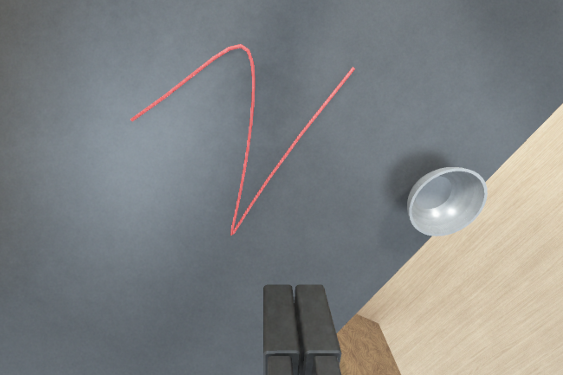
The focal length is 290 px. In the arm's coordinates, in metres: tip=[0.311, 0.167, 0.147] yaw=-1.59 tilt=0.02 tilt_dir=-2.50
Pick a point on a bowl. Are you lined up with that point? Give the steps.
Bowl: at (446, 201)
Where the gripper would land: (270, 139)
Offset right in the picture ~ 0.208 m
Offset up in the picture ~ -0.073 m
Picture right, in the arm's axes = (cos(yaw), sin(yaw)) = (cos(-1.59), sin(-1.59)) = (-0.019, -1.000)
Picture up, in the arm's axes = (-sin(yaw), cos(yaw)) = (1.000, -0.019)
Move = offset right * picture right + offset up * picture up = 0.208 * (-0.019, -1.000) + (-0.073) * (1.000, -0.019) = (-0.077, -0.207) m
Goal = tip + move = (0.311, 0.167) + (-0.077, -0.207) = (0.234, -0.040) m
Distance to move = sqrt((-0.077)**2 + (-0.207)**2) = 0.221 m
Lined up (within 0.02 m)? 0.221 >= 0.02, so no
